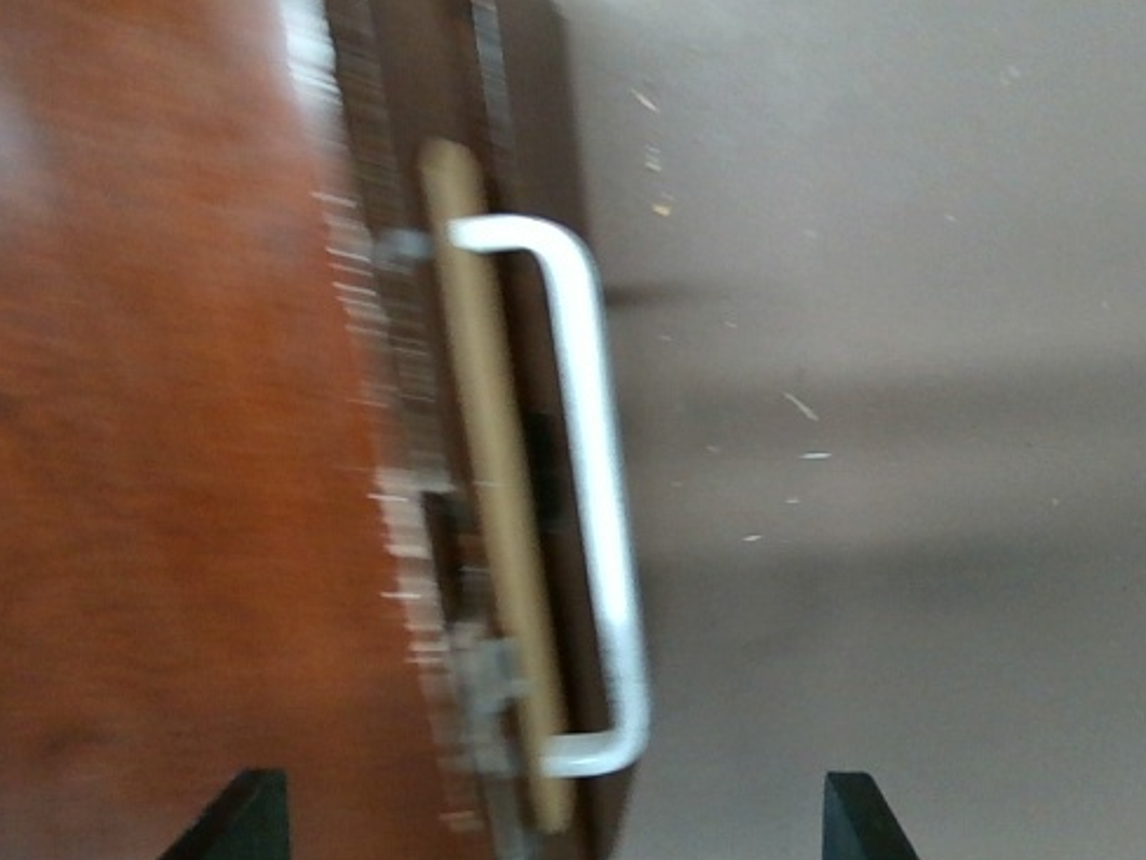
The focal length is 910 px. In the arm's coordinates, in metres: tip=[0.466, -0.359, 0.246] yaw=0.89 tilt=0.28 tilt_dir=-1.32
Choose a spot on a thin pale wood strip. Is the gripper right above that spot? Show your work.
Thin pale wood strip: at (489, 466)
Where the gripper would land: (631, 577)
Error right in the picture ≈ -0.037 m
Error up in the picture ≈ 0.032 m
Picture right, in the arm's axes = (cos(yaw), sin(yaw)) = (cos(0.89), sin(0.89)) = (0.629, 0.777)
Picture up, in the arm's axes = (-sin(yaw), cos(yaw)) = (-0.777, 0.629)
Move = error right · picture right + error up · picture up = -0.037 · (0.629, 0.777) + 0.032 · (-0.777, 0.629) = (-0.048, -0.009) m
New position = tip + move = (0.466, -0.359) + (-0.048, -0.009) = (0.418, -0.368) m
Length of the move = √((-0.048)² + (-0.009)²) = 0.049 m
Lined up (within 0.02 m)? 0.049 ≥ 0.02, so no
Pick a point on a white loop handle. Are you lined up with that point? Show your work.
White loop handle: at (595, 489)
Where the gripper would land: (631, 577)
Error right in the picture ≈ -0.010 m
Error up in the picture ≈ 0.024 m
Picture right, in the arm's axes = (cos(yaw), sin(yaw)) = (cos(0.89), sin(0.89)) = (0.629, 0.777)
Picture up, in the arm's axes = (-sin(yaw), cos(yaw)) = (-0.777, 0.629)
Move = error right · picture right + error up · picture up = -0.010 · (0.629, 0.777) + 0.024 · (-0.777, 0.629) = (-0.025, 0.007) m
New position = tip + move = (0.466, -0.359) + (-0.025, 0.007) = (0.441, -0.352) m
Length of the move = √((-0.025)² + 0.007²) = 0.026 m
Lined up (within 0.02 m)? 0.026 ≥ 0.02, so no
